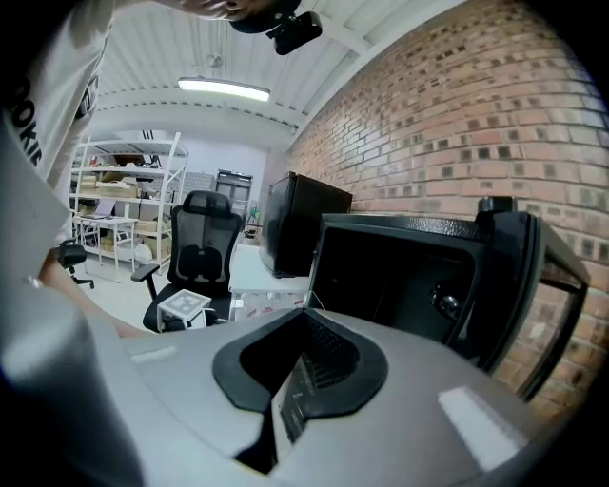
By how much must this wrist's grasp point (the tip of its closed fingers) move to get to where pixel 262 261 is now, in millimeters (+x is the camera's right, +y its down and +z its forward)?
(-245, 75, 693)

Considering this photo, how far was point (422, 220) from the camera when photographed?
0.487ft

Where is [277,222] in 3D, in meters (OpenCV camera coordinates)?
(-0.129, -0.075, 0.633)

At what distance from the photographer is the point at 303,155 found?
5.617 ft

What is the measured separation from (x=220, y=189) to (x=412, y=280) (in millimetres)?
4853

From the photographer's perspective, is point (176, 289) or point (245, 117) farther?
point (245, 117)

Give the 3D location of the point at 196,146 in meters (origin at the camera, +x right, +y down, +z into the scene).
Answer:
(-3.147, -2.644, 3.102)

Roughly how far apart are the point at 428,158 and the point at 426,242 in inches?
20.17

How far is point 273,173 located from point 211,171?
1.865 meters

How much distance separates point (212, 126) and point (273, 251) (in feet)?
9.257

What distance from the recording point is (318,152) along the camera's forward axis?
129.6 cm

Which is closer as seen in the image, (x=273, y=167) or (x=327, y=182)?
(x=327, y=182)

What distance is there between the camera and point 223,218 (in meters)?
0.914

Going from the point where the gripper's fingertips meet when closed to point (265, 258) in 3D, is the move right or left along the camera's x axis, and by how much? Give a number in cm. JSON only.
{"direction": "left", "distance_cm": 21.4}

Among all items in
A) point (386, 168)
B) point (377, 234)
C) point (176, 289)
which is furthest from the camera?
point (176, 289)

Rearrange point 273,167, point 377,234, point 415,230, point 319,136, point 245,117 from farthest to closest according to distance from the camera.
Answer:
point 273,167, point 245,117, point 319,136, point 377,234, point 415,230

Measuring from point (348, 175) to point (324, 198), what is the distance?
33.1 centimetres

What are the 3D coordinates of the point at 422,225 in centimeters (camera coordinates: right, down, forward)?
(14.3, -1.6, 14.9)

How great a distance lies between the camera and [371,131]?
671 millimetres

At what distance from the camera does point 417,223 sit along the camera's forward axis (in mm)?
156

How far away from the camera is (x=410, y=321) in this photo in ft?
1.191

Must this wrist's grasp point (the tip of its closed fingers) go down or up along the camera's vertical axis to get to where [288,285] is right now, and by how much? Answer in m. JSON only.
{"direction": "down", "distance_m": 0.143}

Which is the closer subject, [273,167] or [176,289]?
[176,289]

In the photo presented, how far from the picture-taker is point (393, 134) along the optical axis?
0.540m

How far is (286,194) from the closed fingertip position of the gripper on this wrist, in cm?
54.0

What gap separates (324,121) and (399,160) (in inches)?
45.01

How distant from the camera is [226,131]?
2.020 m
